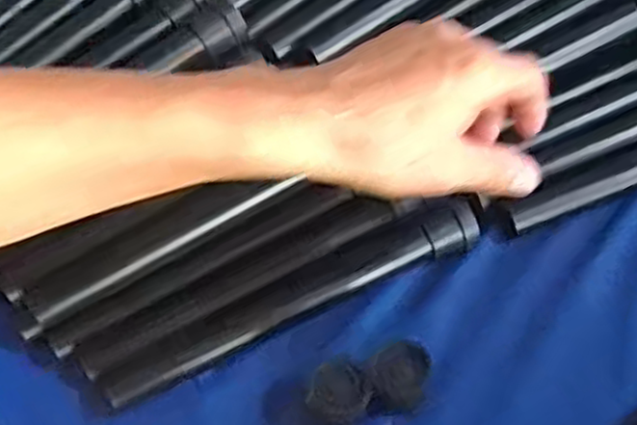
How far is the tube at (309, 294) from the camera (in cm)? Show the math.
Edges: (99, 388), (475, 215)
Actual size ≈ 26.1 cm
Size in the image = sqrt((475 - 99)^2 + (388 - 215)^2) = 414 px
Focal length ≈ 720 px
Depth = focal length * actual size / size in the image = 720 * 26.1 / 414 = 45.4 cm
